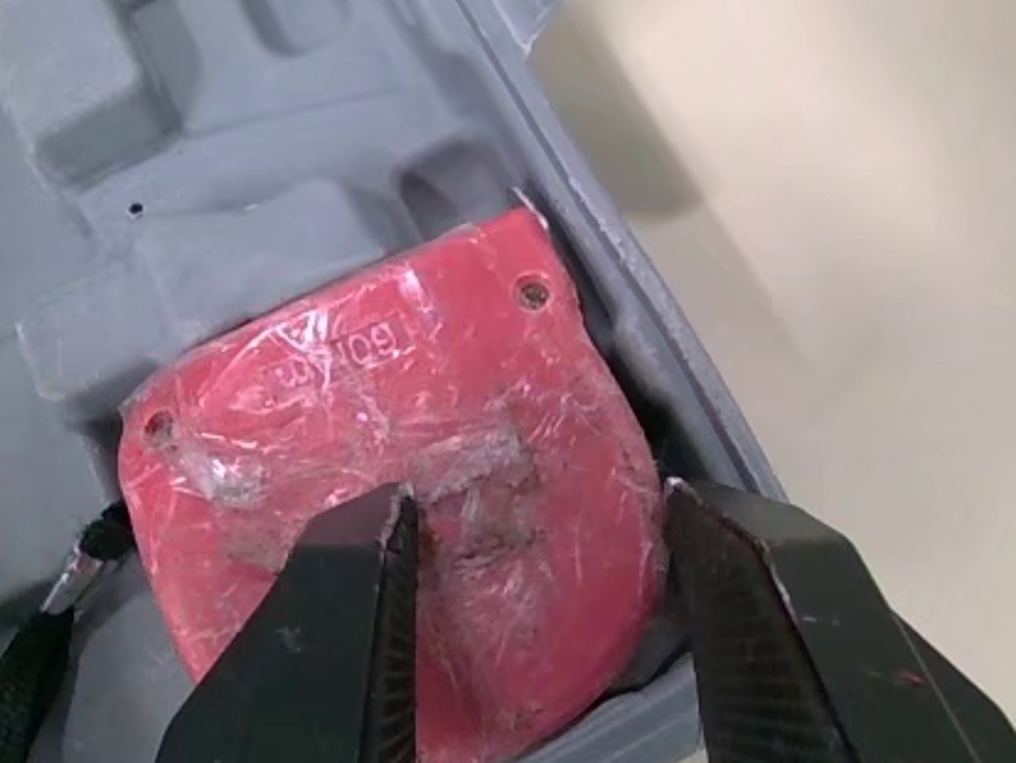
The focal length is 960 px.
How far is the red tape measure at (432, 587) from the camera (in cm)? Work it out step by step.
Actual size ≈ 5.5 cm
Edges: (299, 302), (511, 757)
Size in the image = √((511 - 299)² + (757 - 302)²) = 502 px
Distance = focal length · actual size / size in the image = 960 · 5.5 / 502 = 10.5 cm
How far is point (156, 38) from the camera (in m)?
0.135
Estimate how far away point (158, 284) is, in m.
0.121
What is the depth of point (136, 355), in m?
0.121
